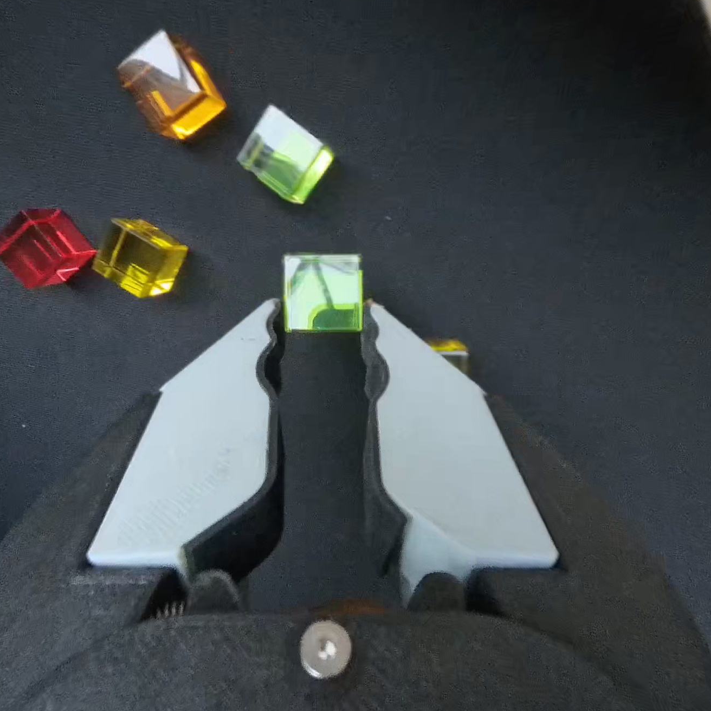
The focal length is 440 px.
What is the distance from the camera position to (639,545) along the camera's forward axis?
0.07m

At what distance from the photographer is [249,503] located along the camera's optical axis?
6.9 centimetres

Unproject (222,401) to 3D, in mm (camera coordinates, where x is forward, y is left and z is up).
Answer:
(90, 29, -10)

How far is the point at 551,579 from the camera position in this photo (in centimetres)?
6.4

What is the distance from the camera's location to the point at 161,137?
0.18 metres

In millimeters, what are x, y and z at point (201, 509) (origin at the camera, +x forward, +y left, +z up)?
(68, 25, -25)

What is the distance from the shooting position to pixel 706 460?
0.652 ft

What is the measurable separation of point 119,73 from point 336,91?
3.18 inches

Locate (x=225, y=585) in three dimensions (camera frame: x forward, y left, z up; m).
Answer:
(0.058, 0.018, -0.031)

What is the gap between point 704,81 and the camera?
0.18 meters

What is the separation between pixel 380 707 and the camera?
46 mm

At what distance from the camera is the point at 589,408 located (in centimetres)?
19.7

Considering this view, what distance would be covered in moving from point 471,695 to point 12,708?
0.163 ft

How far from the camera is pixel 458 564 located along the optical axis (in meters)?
0.07
